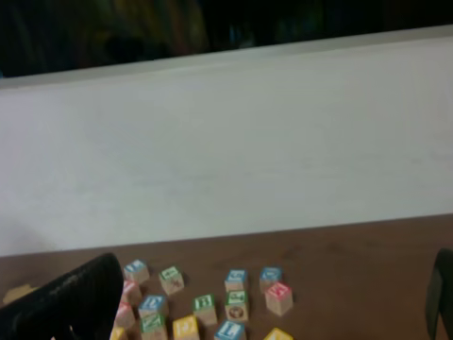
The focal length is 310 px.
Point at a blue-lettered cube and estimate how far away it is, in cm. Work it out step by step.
Pixel: (154, 306)
Edges: (139, 306), (167, 305)
Size in pixels = sqrt((167 - 139)^2 + (306 - 305)^2) = 28 px
Actual size ≈ 4.0 cm
Depth = focal length * actual size / size in pixels = 310 * 4.0 / 28 = 44.3 cm
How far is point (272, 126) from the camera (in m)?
0.59
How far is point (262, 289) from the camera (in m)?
0.49
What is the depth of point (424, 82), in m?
0.56
